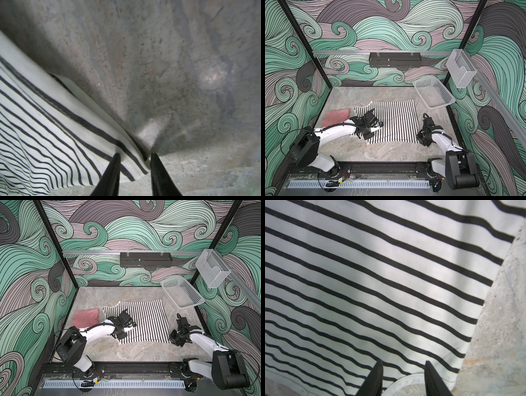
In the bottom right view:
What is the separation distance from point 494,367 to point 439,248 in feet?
0.443

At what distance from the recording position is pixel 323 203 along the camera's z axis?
124mm

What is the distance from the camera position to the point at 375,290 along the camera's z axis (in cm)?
13.4

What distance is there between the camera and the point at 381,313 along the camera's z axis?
5.47 inches

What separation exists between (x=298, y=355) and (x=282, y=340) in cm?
3.0

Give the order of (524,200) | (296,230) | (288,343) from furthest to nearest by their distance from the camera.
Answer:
1. (288,343)
2. (296,230)
3. (524,200)

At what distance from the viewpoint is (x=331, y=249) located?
134mm

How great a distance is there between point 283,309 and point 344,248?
12.0 cm

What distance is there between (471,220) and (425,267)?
5.3 cm

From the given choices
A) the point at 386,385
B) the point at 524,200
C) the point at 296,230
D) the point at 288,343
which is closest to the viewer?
the point at 524,200

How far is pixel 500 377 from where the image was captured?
0.409ft

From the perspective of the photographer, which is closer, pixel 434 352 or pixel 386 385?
pixel 434 352

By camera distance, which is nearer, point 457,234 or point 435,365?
point 457,234

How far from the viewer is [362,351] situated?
0.516 ft

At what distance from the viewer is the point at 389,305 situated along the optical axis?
134mm

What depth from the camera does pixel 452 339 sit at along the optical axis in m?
0.127

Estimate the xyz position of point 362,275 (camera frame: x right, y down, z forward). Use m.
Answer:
(-0.036, -0.023, 0.133)

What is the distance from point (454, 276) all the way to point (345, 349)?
0.159 meters

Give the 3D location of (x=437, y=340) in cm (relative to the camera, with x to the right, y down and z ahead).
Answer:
(4.8, 4.5, 13.1)

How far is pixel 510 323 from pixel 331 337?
208mm

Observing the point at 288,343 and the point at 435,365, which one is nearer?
the point at 435,365

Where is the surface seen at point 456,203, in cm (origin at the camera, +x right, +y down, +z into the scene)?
(5.3, -7.6, 9.8)

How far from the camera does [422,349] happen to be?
138 millimetres
